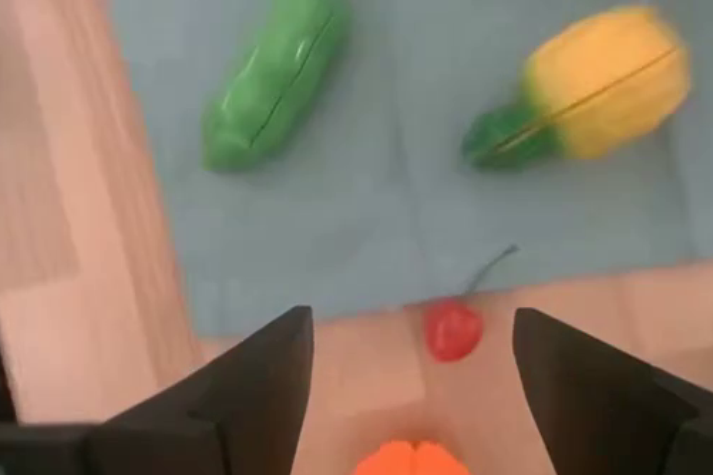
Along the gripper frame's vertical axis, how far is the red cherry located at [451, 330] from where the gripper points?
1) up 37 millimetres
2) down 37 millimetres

2

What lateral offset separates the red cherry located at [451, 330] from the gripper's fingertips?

Right 18 millimetres.

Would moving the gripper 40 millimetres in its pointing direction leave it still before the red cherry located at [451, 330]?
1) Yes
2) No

1

